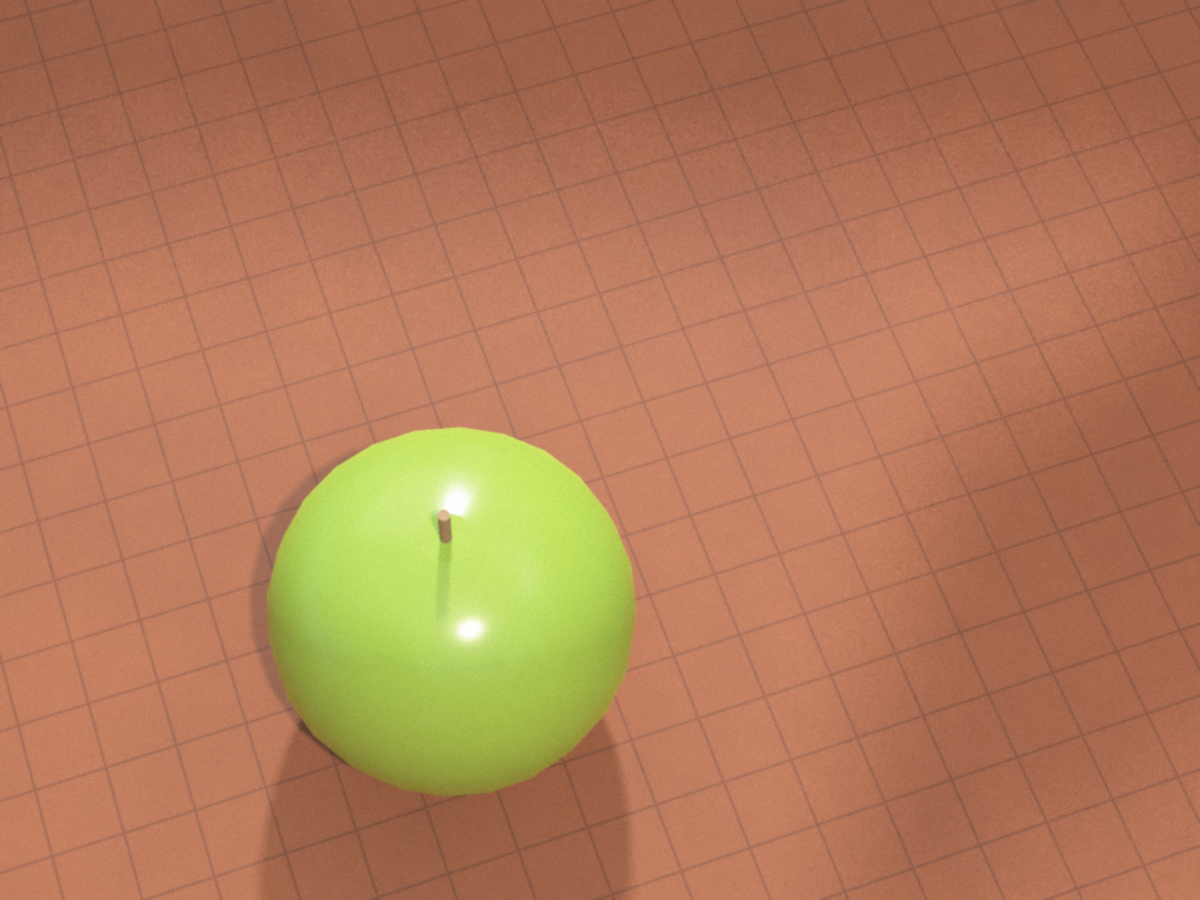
What's the depth of the spot at 365,510 in this frame? (Unit: inches)
18.9 inches
Is the spot at 334,620 nearer the camera than the spot at 466,366 is? True or false?
True
Could you check which is nearer to the camera, the spot at 555,449 or the spot at 341,492?
The spot at 341,492
From the camera, how far is the spot at 156,895? (Unit: inches)
20.2 inches
camera to the spot at 620,515 distance pls
(Unit: inches)
21.9 inches
